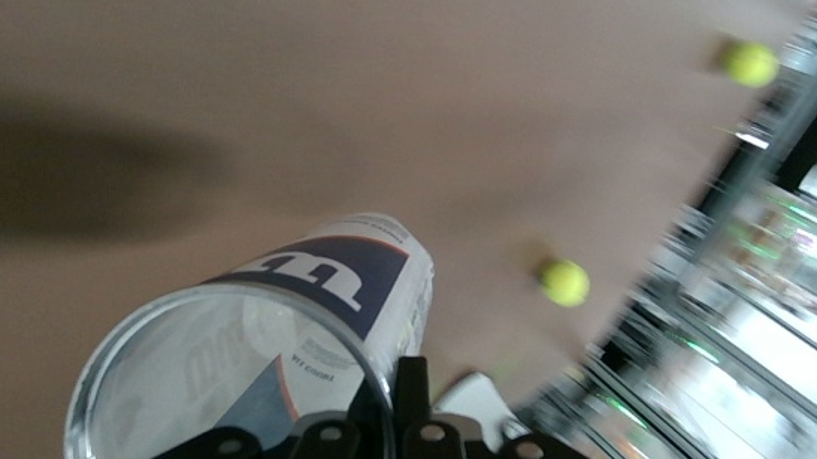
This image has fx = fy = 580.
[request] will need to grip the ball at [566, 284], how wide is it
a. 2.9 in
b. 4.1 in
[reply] a.
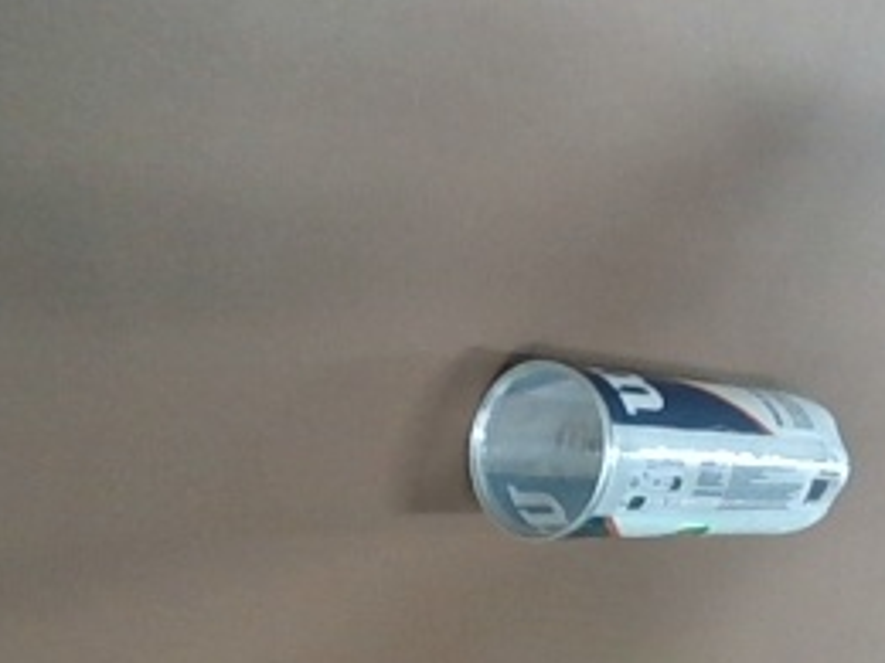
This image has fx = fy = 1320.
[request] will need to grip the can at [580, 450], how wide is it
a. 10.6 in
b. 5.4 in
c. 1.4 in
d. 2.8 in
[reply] d.
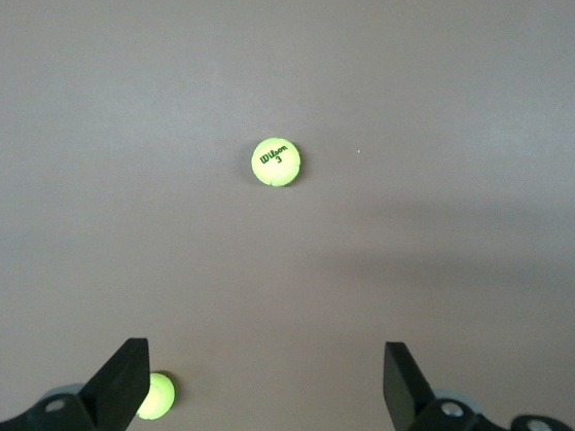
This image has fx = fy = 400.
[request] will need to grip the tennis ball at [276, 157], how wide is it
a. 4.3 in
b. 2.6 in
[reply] b.
